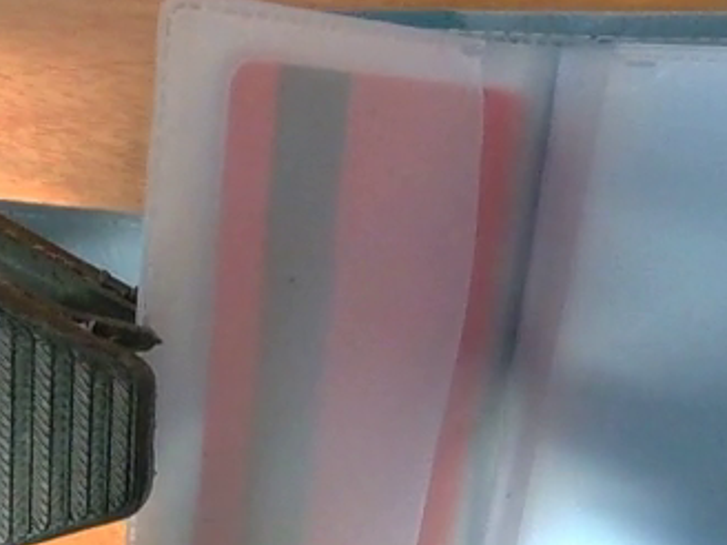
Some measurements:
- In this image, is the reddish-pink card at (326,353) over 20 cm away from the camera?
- no
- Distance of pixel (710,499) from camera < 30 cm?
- yes
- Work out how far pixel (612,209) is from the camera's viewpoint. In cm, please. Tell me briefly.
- Along the camera's viewing axis, pixel (612,209) is 12.4 cm out.
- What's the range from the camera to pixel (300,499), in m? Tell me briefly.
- Pixel (300,499) lies at roughly 0.113 m from the camera.
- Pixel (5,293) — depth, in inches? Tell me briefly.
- Pixel (5,293) lies at roughly 3.0 in from the camera.
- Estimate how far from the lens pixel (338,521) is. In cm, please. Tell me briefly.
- The estimated depth of pixel (338,521) from the camera is 12.0 cm.
